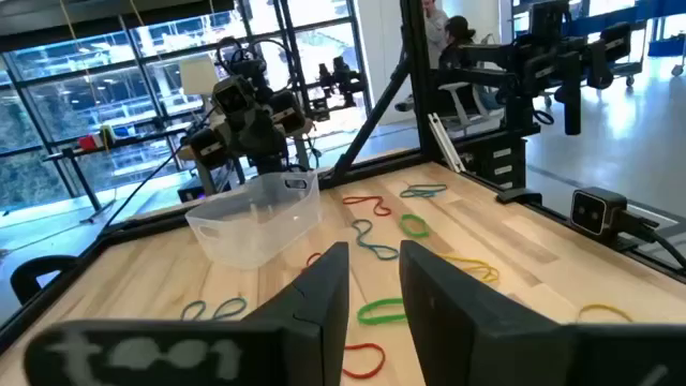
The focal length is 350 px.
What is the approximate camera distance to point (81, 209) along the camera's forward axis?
3.664 m

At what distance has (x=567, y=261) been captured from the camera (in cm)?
38.1

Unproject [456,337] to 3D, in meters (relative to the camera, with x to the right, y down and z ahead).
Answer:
(0.021, 0.027, 0.067)

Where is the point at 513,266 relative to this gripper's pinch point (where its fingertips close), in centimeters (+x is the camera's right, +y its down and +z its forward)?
(18.1, 6.0, 28.2)

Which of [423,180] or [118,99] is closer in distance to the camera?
[423,180]

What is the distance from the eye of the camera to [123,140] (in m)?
3.525

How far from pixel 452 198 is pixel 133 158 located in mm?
3929

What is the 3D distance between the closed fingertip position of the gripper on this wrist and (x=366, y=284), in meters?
0.320

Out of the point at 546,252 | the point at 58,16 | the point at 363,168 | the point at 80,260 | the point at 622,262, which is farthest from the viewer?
the point at 58,16

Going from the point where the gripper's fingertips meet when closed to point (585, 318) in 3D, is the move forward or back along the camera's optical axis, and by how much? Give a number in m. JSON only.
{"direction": "forward", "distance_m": 0.194}

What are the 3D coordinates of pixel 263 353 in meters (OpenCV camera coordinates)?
(-0.009, 0.016, 0.036)

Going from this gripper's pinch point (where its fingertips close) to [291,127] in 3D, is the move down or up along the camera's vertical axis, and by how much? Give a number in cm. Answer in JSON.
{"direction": "up", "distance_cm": 13.3}

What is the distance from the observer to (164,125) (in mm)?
3622

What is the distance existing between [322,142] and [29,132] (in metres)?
2.958

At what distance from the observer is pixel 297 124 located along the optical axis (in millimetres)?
568

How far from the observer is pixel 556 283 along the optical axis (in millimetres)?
352

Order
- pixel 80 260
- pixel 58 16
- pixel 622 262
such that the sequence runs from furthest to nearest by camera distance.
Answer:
pixel 58 16 > pixel 80 260 > pixel 622 262

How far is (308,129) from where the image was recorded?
57.2 centimetres

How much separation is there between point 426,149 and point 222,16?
3467mm

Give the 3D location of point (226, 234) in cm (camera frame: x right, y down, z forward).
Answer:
(-17.1, 5.4, 49.9)

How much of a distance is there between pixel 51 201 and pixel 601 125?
5571 mm

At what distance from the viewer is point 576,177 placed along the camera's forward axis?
91.34 inches

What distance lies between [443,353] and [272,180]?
0.615 m

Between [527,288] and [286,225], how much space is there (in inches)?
13.15

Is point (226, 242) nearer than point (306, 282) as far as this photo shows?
No

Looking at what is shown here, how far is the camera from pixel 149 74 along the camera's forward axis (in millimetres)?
3472

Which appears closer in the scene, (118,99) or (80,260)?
(80,260)
